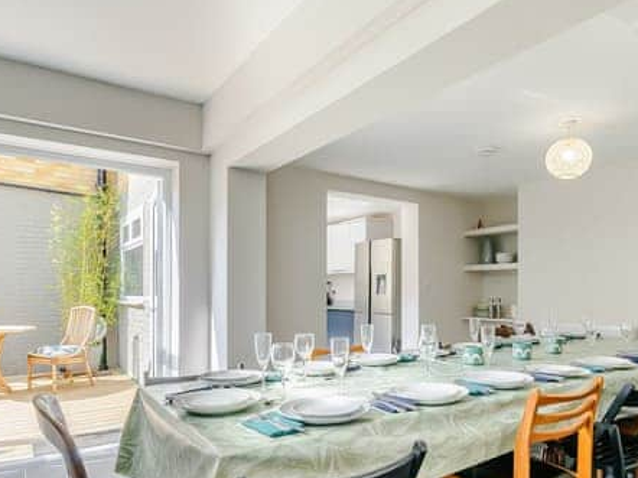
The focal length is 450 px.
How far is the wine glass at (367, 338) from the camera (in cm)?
226.8
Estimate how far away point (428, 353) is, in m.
2.240
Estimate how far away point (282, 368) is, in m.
1.721
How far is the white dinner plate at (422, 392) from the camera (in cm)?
162.2
